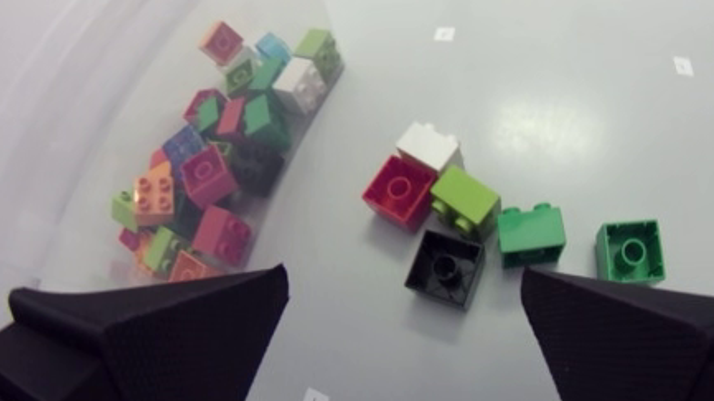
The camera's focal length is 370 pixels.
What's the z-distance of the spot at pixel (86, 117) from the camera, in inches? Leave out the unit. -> 4.9
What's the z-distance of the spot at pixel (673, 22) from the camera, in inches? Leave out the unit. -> 7.8
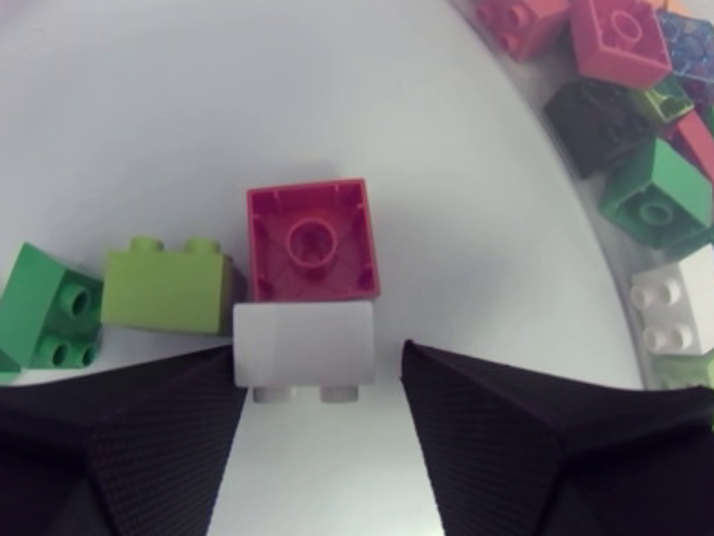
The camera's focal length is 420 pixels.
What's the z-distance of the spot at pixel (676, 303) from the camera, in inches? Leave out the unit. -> 4.0
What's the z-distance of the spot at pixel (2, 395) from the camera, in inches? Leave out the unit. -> 1.8
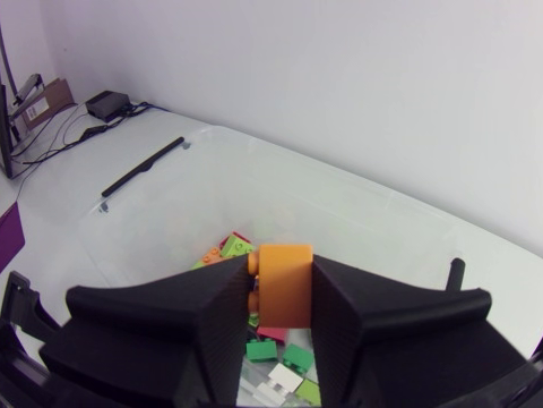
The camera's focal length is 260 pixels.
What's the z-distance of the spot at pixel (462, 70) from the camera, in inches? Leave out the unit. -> 9.9
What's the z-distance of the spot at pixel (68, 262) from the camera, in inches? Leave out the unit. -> 14.0
